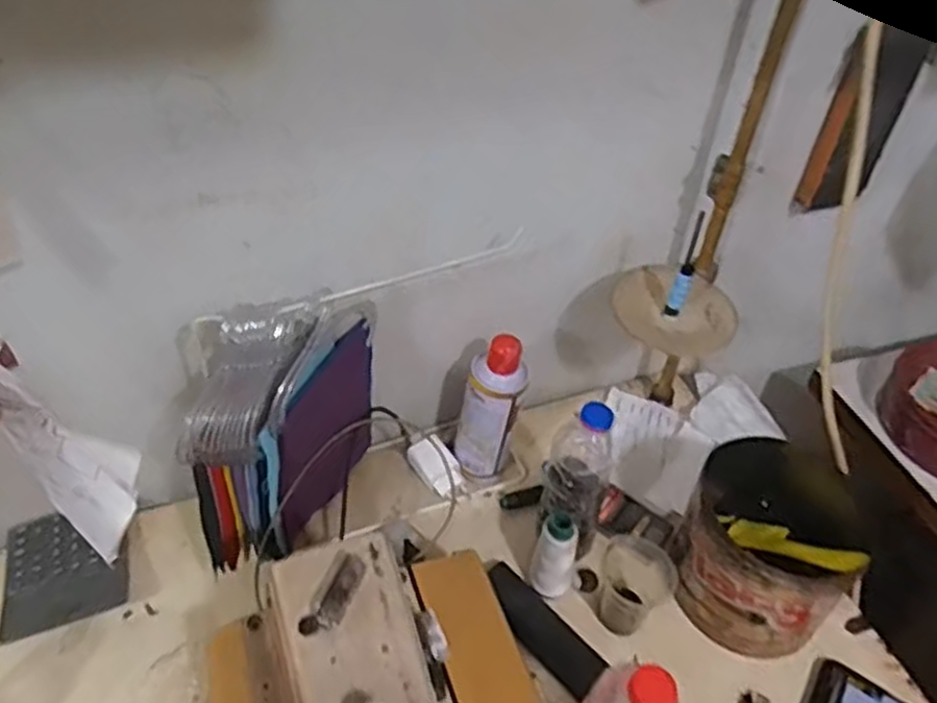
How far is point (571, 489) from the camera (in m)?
0.75
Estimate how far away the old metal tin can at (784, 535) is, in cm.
76.3
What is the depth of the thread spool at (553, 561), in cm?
76.6
